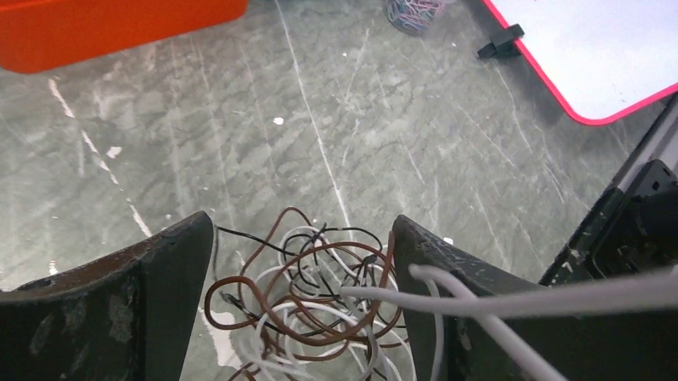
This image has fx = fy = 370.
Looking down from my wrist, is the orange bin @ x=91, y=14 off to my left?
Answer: Yep.
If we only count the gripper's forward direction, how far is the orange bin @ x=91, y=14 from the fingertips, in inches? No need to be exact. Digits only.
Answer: 5
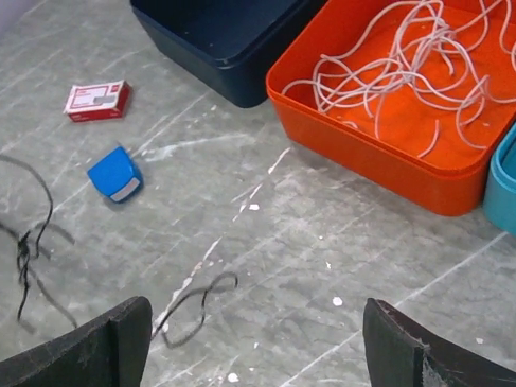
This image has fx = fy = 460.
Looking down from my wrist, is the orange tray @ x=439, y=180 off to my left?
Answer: Nope.
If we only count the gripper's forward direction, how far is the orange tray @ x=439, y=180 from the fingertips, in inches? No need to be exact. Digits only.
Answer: 6
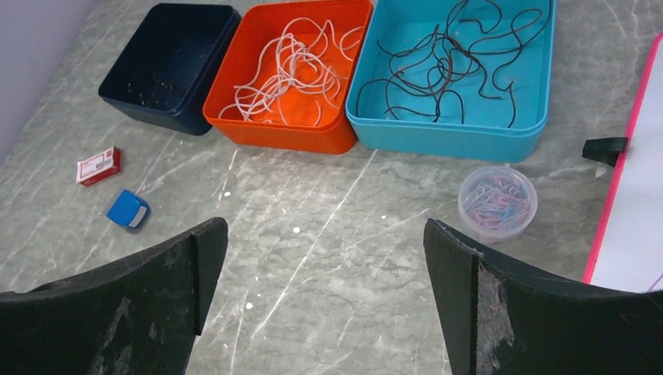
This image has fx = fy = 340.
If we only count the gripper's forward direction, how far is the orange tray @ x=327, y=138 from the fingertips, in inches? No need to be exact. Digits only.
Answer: 8
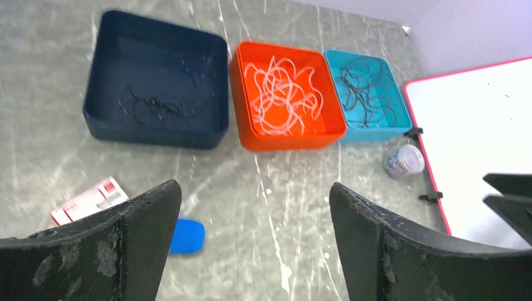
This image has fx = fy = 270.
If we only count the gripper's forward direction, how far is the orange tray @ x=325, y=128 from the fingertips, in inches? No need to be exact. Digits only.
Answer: 12
